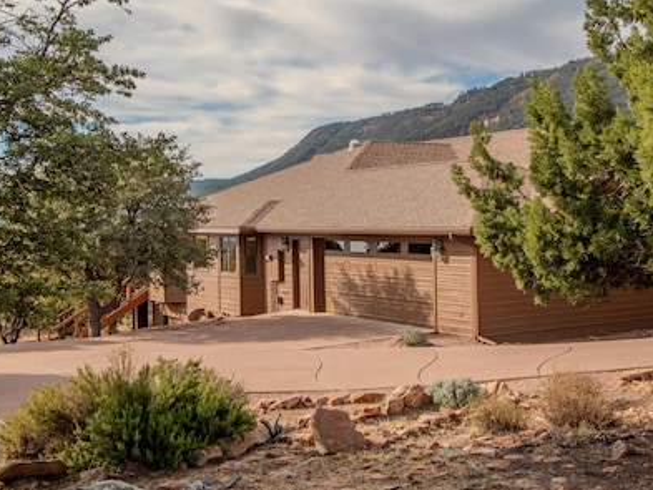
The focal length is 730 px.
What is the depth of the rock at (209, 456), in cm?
728.9
